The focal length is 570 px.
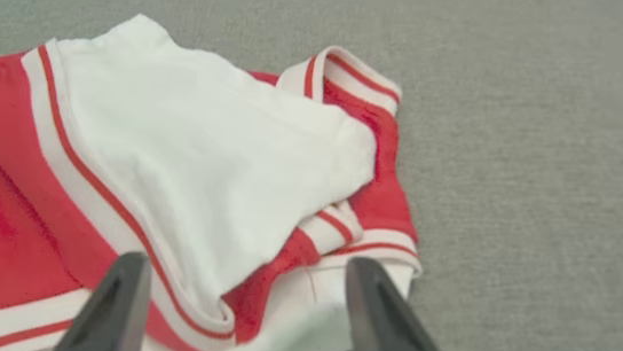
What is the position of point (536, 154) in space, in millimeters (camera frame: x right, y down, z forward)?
(89, -8, 234)

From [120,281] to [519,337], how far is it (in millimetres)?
130

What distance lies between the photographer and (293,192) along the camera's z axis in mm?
187

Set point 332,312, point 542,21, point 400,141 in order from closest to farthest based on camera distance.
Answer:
point 332,312 → point 400,141 → point 542,21

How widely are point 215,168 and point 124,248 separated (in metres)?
0.04

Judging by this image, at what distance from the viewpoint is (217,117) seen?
211 mm

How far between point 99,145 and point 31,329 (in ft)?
0.21

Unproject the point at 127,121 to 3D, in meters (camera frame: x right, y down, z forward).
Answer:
(-0.066, -0.020, 0.199)

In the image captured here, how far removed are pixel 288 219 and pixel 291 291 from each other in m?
0.02

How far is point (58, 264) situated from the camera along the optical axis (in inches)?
7.17

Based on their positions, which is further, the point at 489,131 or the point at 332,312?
the point at 489,131

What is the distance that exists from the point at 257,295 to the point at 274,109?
0.09m

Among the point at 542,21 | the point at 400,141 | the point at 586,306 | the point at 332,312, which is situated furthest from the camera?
the point at 542,21

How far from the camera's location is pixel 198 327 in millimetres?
146

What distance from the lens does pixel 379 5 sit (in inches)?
12.97

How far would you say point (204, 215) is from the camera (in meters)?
0.17

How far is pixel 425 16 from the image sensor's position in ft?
1.04

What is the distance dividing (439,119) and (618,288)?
0.10 metres

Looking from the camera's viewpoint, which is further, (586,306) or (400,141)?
(400,141)

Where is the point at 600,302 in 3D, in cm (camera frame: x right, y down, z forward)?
(9.2, 4.1, 18.4)

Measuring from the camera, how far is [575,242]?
0.20m

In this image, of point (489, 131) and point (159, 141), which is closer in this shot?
point (159, 141)

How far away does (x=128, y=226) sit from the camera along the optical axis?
171 millimetres
